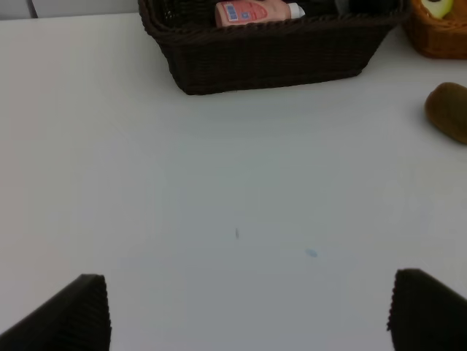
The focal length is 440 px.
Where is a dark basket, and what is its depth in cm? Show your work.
Pixel: (270, 51)
Edges: (160, 47), (377, 47)
Span in the image = 377 - 160 = 217 px
Real span ~ 25.3 cm
Depth = focal length * real span / span in the image = 440 * 25.3 / 217 = 51.3 cm
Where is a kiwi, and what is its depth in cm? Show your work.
Pixel: (449, 110)
Edges: (445, 82), (445, 134)
Span in the image = 134 - 82 = 52 px
Real span ~ 5.9 cm
Depth = focal length * real span / span in the image = 440 * 5.9 / 52 = 49.9 cm
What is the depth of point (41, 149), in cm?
48.2
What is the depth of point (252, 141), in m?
0.50
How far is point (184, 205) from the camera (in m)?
0.45
